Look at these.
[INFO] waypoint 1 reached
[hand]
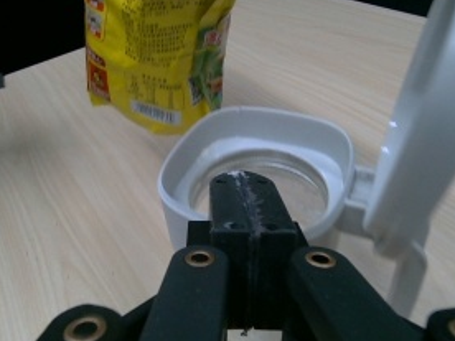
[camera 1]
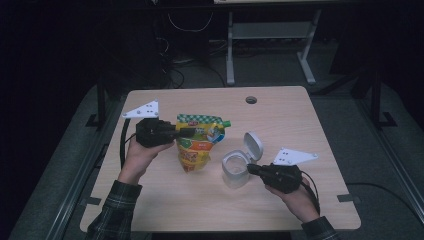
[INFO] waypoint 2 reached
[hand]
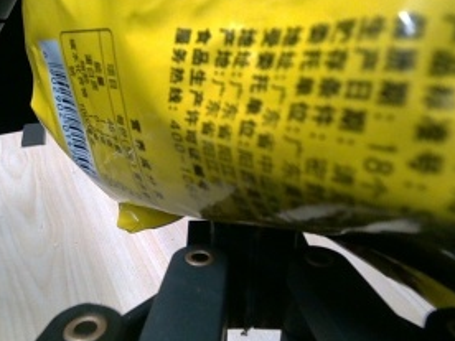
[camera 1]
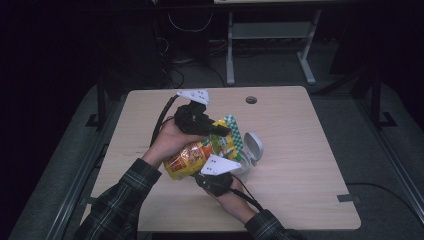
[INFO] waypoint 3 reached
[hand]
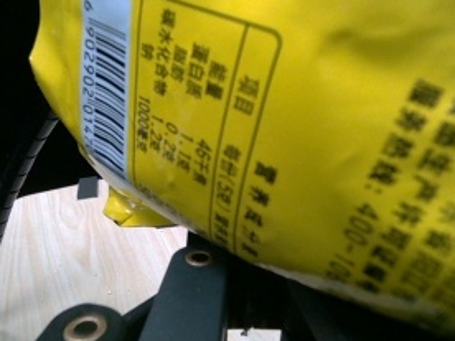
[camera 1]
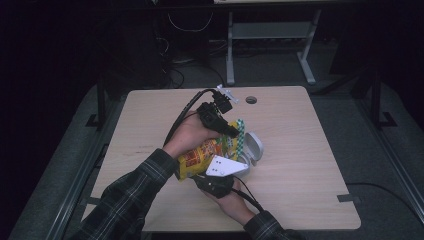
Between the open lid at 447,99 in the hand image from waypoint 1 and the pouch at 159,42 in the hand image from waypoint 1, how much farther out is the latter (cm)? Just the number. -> 14.1
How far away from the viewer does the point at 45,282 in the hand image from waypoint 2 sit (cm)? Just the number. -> 21.4
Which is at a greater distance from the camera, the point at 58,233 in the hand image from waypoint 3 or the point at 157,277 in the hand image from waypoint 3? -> point at 58,233 in the hand image from waypoint 3
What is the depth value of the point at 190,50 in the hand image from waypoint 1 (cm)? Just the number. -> 22.2
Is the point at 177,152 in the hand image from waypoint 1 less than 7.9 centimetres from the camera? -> no
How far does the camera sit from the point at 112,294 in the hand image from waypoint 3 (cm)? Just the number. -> 25.4
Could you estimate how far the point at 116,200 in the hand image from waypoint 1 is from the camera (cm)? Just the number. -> 28.4
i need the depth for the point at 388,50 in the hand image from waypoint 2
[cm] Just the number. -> 3.8
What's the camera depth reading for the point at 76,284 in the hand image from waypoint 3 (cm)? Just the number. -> 26.3
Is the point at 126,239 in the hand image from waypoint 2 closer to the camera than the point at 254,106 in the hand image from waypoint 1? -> yes
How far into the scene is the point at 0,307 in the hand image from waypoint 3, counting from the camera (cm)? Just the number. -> 24.1
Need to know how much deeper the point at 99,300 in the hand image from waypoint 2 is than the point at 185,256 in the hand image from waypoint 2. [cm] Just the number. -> 13.6
